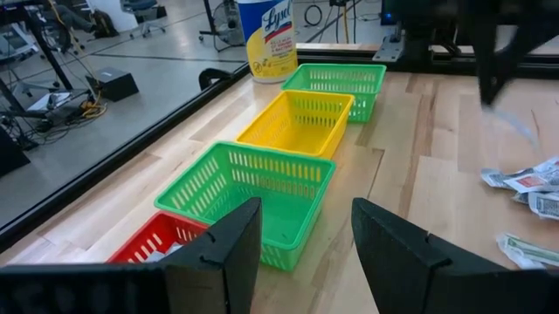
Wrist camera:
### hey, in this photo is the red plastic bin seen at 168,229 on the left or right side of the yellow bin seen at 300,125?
left

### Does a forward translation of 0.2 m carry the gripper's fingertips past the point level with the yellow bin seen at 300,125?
nope

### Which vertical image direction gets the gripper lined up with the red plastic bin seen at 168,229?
down

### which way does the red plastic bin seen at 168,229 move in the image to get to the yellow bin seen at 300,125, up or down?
up

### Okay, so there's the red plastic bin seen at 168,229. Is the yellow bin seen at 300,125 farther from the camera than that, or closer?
farther

